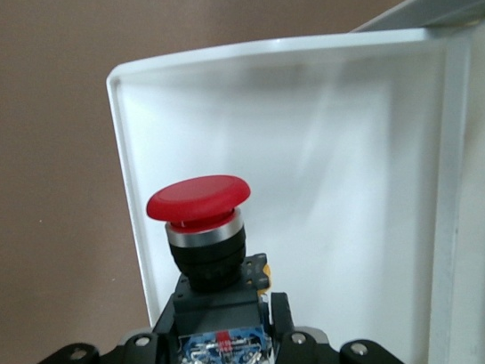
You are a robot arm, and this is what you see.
Longest side of the red button — how long?
=> About 4.0 cm
Depth to the red button, please.
=> About 12.9 cm
